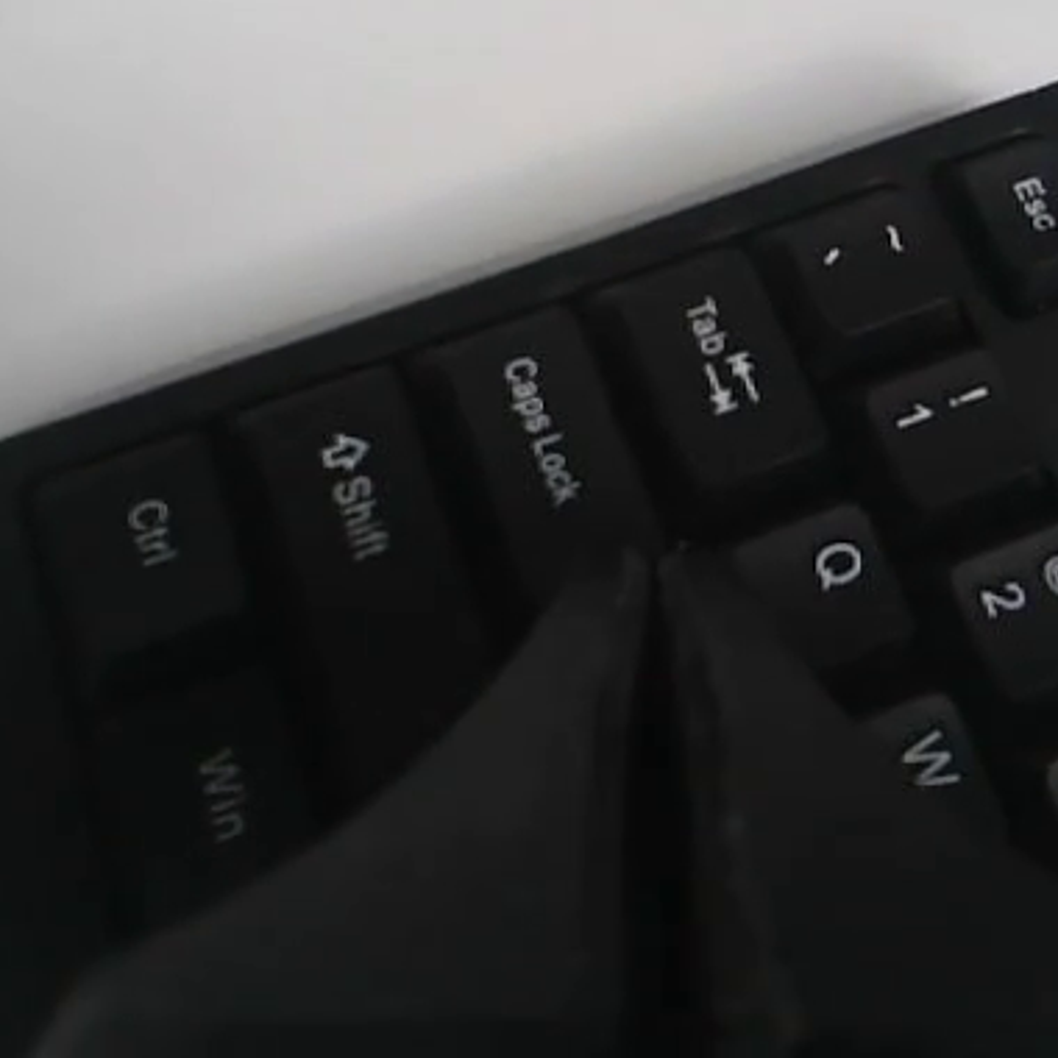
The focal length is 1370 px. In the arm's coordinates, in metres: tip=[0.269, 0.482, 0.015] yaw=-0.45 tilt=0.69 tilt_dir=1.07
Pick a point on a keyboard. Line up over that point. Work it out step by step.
Keyboard: pixel (973, 391)
Where the gripper would land: (633, 736)
Error right in the image: about 0.033 m
Error up in the image: about 0.033 m
Image right, in the arm's axes = (cos(yaw), sin(yaw)) = (cos(-0.45), sin(-0.45)) = (0.900, -0.435)
Image up, in the arm's axes = (-sin(yaw), cos(yaw)) = (0.435, 0.900)
Move = error right * image right + error up * image up = 0.033 * (0.900, -0.435) + 0.033 * (0.435, 0.900) = (0.044, 0.015) m
New position = tip + move = (0.269, 0.482) + (0.044, 0.015) = (0.313, 0.497) m
Length of the move = sqrt(0.044^2 + 0.015^2) = 0.046 m
Already lined up (within 0.02 m)? 0.046 >= 0.02, so no
